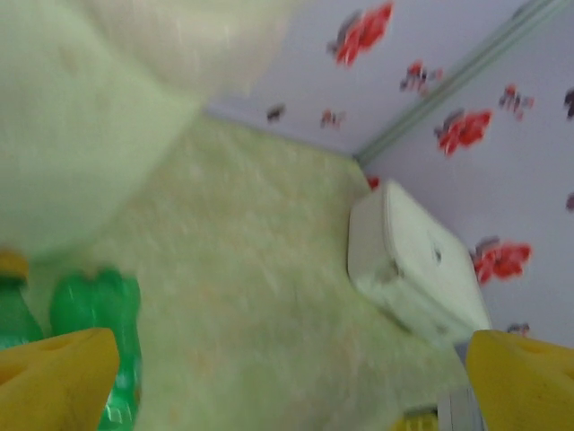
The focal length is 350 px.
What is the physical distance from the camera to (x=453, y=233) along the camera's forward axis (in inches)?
29.22

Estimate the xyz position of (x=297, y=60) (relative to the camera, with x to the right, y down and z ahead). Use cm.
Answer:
(1.7, -25.1, 57.2)

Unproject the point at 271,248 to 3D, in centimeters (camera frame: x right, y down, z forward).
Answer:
(-2.1, 4.5, 48.3)

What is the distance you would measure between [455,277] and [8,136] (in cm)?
62.5

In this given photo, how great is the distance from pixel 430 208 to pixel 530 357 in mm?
759

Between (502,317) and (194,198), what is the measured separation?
615 mm

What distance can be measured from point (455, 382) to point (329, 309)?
29.7cm

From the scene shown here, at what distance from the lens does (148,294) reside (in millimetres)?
335

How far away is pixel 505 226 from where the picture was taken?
67.6 cm

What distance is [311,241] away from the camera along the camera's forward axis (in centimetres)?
55.3

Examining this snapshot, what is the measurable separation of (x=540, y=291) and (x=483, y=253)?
0.11m

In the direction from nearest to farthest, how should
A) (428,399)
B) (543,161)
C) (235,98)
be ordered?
1. (428,399)
2. (235,98)
3. (543,161)

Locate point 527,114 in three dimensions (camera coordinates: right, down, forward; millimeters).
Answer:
(455, -190, 660)

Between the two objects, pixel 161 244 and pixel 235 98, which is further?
pixel 235 98

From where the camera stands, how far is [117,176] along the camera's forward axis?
0.768ft

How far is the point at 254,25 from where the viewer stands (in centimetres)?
16.3

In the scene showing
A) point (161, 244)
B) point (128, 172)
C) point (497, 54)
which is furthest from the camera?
point (497, 54)

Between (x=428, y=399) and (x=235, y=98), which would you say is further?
(x=235, y=98)

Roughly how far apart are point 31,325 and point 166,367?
0.401ft

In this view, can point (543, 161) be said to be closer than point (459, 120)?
Yes

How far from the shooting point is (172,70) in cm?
16.1

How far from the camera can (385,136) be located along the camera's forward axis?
0.84m

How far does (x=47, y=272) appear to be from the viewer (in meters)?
0.29
